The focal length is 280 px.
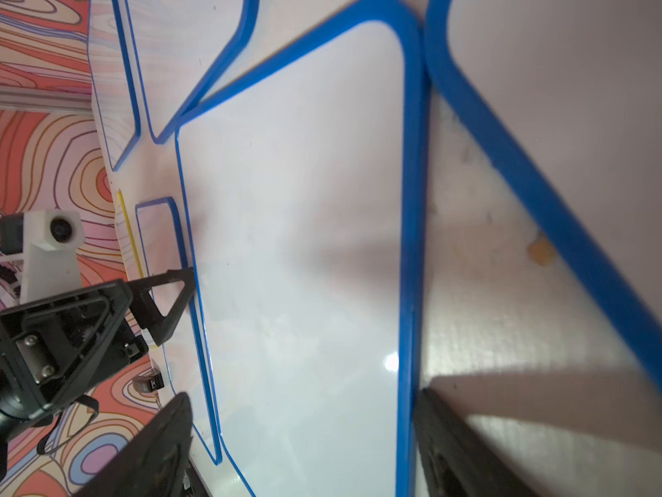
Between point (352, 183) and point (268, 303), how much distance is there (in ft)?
0.31

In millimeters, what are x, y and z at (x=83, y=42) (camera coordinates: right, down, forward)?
(-453, -352, 466)

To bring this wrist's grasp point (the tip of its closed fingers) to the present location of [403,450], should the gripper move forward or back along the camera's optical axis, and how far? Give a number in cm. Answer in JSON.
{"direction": "forward", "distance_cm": 2.0}

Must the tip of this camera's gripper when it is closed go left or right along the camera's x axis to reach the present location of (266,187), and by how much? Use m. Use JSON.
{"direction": "left", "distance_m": 0.026}

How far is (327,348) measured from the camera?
0.449 ft

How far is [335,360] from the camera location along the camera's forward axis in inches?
5.29

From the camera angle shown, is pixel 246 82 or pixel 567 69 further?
pixel 246 82

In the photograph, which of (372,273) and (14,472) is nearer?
(372,273)

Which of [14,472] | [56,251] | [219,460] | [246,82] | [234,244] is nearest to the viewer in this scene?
[246,82]

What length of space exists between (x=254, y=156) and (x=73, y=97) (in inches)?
29.55

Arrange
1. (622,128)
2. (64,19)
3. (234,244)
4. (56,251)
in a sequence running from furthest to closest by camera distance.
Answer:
(64,19), (56,251), (234,244), (622,128)

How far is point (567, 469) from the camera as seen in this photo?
0.252 ft

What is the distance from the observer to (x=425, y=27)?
7.8 cm

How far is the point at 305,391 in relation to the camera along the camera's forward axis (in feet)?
0.52

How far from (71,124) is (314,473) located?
0.88 metres

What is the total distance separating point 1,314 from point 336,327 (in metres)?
0.22

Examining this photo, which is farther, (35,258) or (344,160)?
(35,258)

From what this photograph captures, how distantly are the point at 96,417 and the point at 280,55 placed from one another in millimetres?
854

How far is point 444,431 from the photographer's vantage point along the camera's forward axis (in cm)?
7.8

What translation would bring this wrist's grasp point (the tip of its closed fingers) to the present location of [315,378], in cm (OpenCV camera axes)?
(-0.1, 1.4, 5.3)

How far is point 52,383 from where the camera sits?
0.555 ft

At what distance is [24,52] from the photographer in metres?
0.45

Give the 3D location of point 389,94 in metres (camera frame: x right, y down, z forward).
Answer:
(0.018, -0.045, 0.089)

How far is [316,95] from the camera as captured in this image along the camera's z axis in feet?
0.36

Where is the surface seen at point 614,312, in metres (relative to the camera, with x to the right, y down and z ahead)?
(0.060, 0.013, 0.066)

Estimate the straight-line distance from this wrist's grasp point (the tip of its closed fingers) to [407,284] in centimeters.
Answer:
5.2

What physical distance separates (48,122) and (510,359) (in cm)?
93.7
